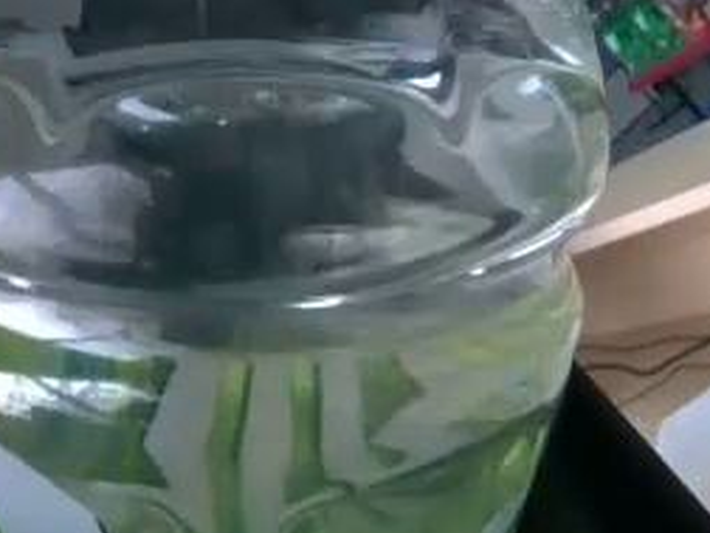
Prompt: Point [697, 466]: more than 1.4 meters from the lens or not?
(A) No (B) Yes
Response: A

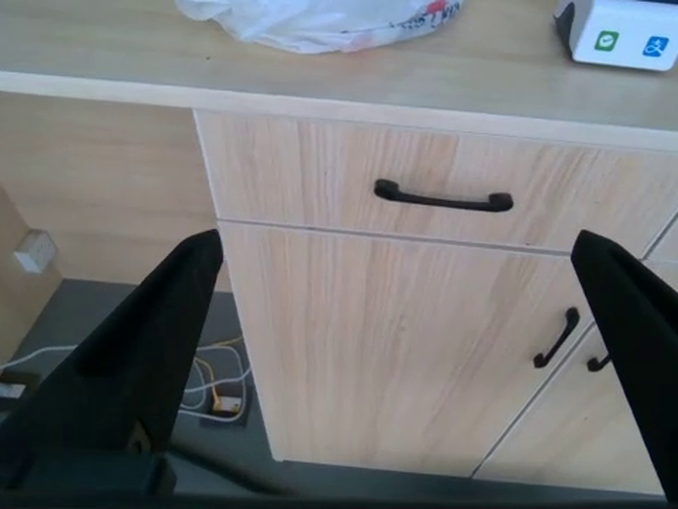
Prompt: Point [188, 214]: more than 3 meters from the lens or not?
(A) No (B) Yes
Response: A

